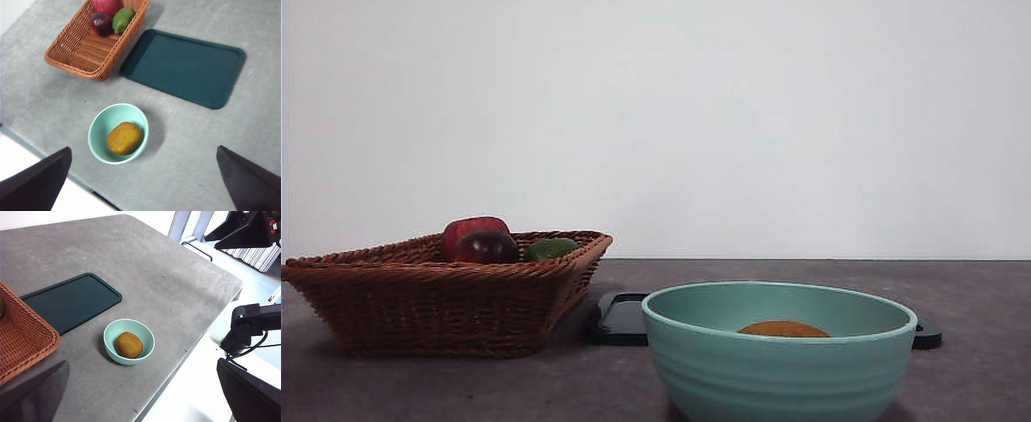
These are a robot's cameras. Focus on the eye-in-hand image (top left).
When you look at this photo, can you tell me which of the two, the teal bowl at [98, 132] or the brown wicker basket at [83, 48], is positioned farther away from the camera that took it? brown wicker basket
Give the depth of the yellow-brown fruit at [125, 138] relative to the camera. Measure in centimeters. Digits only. 37.7
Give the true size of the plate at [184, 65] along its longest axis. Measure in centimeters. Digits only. 26.8
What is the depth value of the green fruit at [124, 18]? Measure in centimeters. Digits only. 50.6
